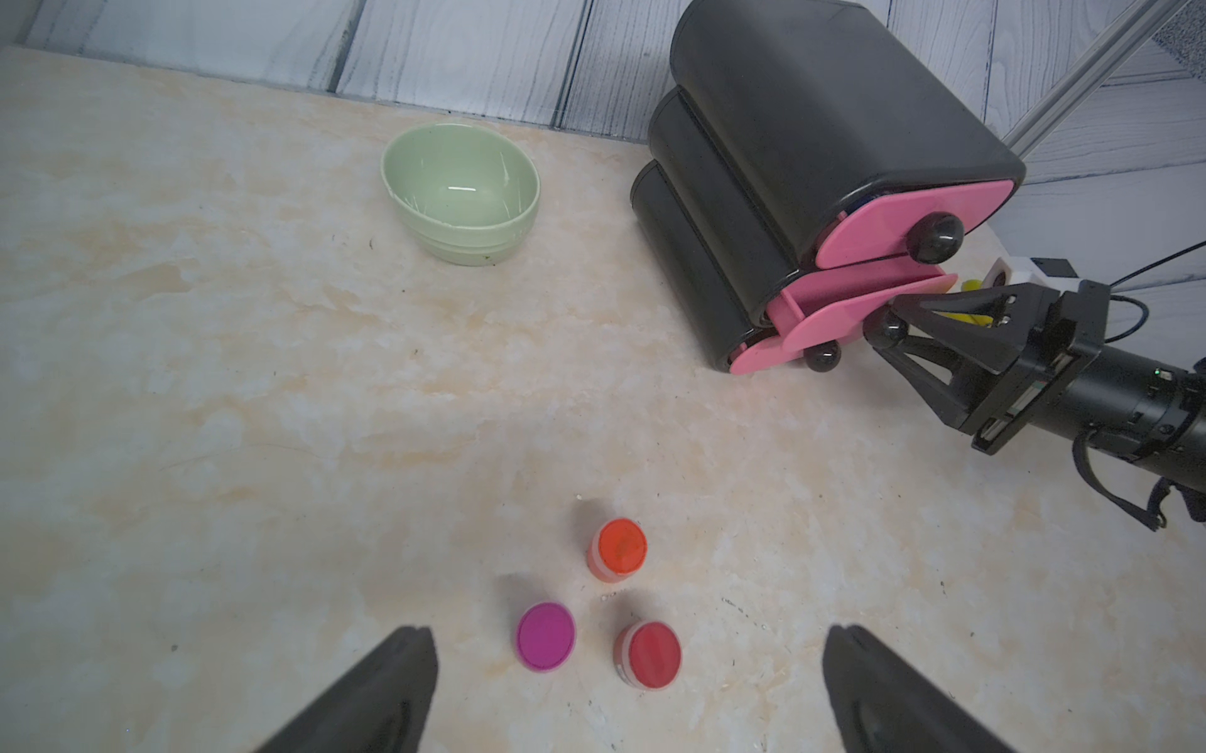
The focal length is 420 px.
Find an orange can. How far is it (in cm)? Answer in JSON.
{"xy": [617, 550], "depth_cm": 25.0}
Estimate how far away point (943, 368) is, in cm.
33.5
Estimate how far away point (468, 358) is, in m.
0.313
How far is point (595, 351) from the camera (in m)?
0.344
